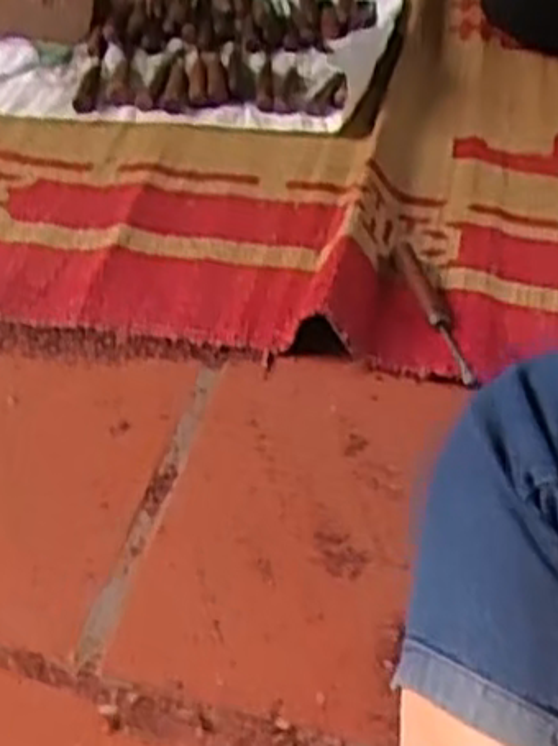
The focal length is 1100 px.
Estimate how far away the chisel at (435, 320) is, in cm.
92.6
